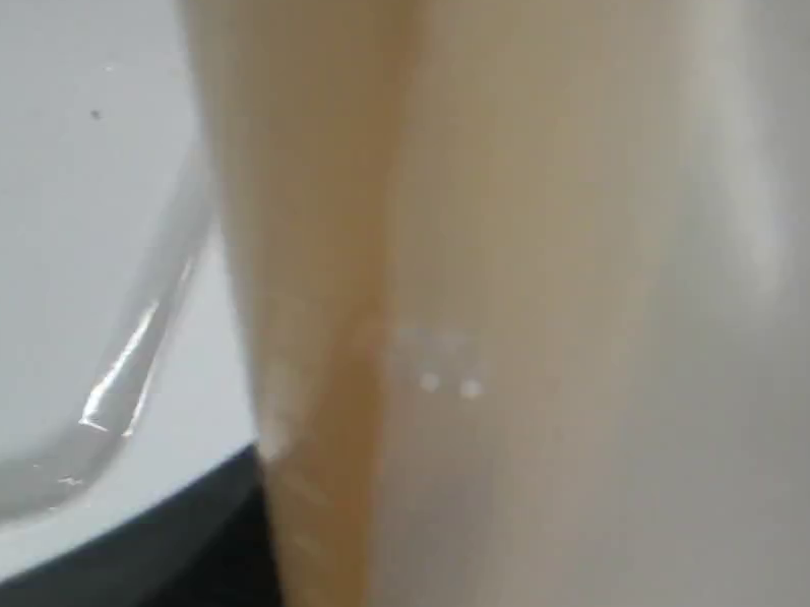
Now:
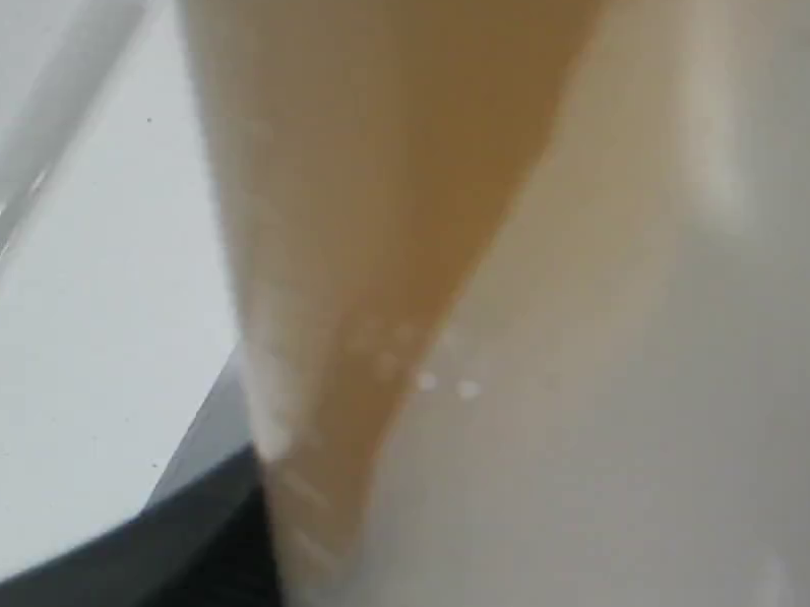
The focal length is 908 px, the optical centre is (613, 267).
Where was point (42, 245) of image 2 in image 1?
[216, 297]
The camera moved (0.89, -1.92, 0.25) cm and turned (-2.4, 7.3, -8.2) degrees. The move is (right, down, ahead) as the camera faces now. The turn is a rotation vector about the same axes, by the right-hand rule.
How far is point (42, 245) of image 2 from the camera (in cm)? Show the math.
Same point in image 1: (216, 297)
Lens distortion: small
With the camera's turn undone = (216, 297) rotated by (2.4, -7.3, 8.2) degrees = (72, 190)
Disparity in y = 190 - 245 = -55 px
Pixels from centre = 190 - 267 = -77 px
Depth = (focal length * move down - pixels from centre * move ahead) / disparity = (908 * (-1.92) - (-77) * 0.25) / (-55) = (-1743.36 - (-19.25)) / (-55) = -1724.11 / (-55) = 31.3 cm
